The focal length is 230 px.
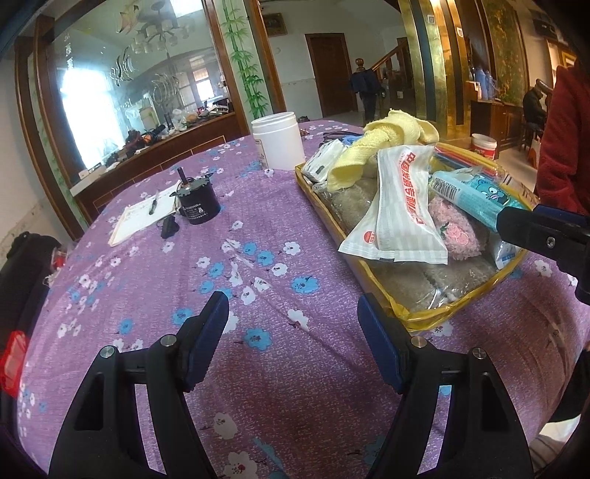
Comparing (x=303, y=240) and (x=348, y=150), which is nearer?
(x=348, y=150)

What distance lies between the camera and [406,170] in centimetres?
16.4

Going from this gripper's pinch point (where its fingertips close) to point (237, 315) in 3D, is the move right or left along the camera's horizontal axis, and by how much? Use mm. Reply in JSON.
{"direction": "left", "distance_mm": 47}

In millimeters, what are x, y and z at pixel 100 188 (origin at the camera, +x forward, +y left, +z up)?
(1030, 1220, 332)

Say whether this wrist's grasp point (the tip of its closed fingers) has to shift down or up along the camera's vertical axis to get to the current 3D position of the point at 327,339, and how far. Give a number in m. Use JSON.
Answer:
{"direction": "down", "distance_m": 0.035}

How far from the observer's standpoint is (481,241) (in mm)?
126

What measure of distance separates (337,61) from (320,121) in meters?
4.677

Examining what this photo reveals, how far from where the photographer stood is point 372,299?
4.14 inches

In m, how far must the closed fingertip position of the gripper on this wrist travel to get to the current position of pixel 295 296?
0.061

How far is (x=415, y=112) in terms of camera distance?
253.0 centimetres

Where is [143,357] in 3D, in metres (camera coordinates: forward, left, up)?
(0.062, 0.054, -0.043)

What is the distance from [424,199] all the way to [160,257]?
32.7 centimetres

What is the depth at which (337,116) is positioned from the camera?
4285 millimetres

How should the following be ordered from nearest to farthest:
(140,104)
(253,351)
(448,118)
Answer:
(253,351) < (140,104) < (448,118)

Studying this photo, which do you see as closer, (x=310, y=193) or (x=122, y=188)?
(x=310, y=193)

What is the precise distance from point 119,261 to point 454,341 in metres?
0.449

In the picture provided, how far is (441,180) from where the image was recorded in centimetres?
14.9

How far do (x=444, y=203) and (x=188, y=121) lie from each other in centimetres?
139.1

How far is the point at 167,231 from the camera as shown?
1.063 ft

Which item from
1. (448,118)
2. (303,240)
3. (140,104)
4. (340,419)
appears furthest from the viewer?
(448,118)

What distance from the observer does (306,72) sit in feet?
12.475

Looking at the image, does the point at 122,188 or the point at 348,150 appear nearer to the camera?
the point at 348,150

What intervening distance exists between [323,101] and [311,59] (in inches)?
40.95

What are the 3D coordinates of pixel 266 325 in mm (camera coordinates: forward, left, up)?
(172, 20, -68)

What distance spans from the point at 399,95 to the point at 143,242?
149.16 inches

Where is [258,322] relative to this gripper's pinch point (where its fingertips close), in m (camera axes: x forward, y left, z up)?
(0.045, 0.027, -0.032)

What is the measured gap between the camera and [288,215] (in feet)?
0.961
